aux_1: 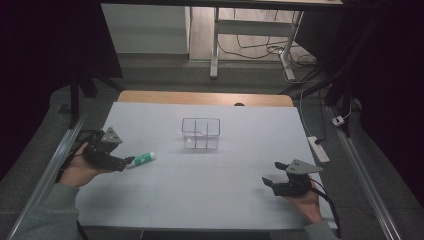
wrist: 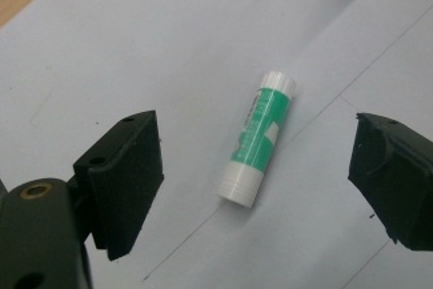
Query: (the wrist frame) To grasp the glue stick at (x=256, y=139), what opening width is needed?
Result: 2.4 cm.
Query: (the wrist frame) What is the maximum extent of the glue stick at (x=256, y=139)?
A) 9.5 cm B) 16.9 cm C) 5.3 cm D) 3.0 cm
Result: A
